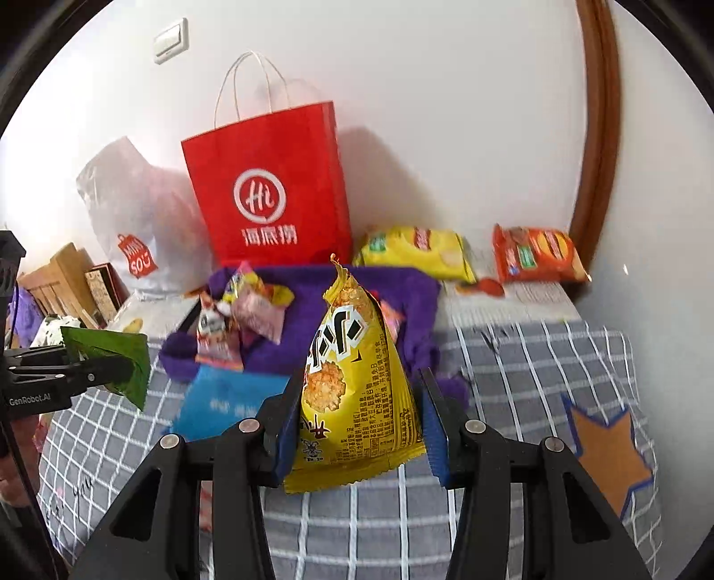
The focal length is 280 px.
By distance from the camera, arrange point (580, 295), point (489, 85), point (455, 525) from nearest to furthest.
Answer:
point (455, 525), point (489, 85), point (580, 295)

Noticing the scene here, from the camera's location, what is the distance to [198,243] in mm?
423

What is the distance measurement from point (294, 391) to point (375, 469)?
0.136ft

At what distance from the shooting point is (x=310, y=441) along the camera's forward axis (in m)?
0.09

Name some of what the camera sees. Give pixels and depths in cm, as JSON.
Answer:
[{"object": "yellow chip bag", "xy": [415, 250], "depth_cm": 42.1}, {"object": "orange pack", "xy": [536, 254], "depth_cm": 40.2}, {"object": "yellow snack packet", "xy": [353, 393], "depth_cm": 8.2}]

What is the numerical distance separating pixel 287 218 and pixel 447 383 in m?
0.30

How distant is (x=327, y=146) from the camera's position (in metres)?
0.30

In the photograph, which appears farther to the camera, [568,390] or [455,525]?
[568,390]

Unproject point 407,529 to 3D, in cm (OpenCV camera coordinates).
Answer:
(3.8, 19.0, 17.1)

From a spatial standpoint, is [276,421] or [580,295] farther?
[580,295]

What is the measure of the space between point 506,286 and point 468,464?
0.41m

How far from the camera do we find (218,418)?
8.00 inches

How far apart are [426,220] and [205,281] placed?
43.0 cm

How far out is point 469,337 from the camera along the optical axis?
1.051 feet

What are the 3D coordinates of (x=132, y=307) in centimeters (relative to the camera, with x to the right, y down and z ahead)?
(-49.1, 0.8, 43.4)

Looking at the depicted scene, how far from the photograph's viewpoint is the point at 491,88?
31.2 cm

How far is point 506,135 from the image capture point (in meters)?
0.36

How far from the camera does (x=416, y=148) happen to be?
0.40m
